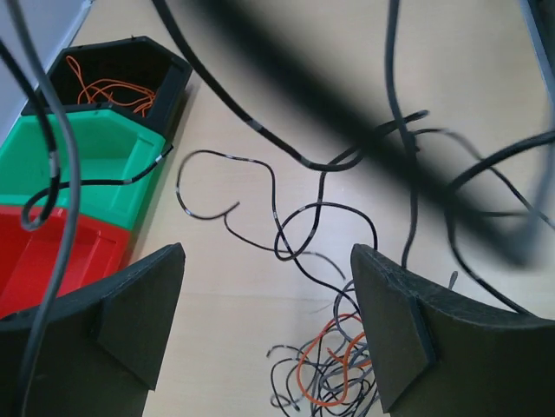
Query: Quick one: depth of the point at [79, 344]? Use millimetres. Reply in plain English.
Result: The depth is 74 mm.
Query: which of the black bin located at [169, 82] and the point at [114, 305] does the camera see from farther away
Reply in plain English.
Result: The black bin located at [169, 82], by depth.
Query: depth of the point at [185, 241]
Use millimetres. Reply in plain English.
Result: The depth is 361 mm.
Query: I'm wondering how far the black bin located at [169, 82] is from the point at [114, 305]. Use millimetres. Reply in plain English.
Result: Around 398 mm, point to point.
Query: Could you estimate how far the point at [42, 389] is from the camera? Use millimetres. Reply in plain English.
Result: About 65 mm.
Query: Which has the larger distance to the camera, the point at [389, 292] or the point at [421, 368]? Reply in plain English.
Result: Farther: the point at [389, 292]
Query: For this image, is the point at [396, 327] less than 200 mm away from the camera? Answer yes or no.
Result: yes
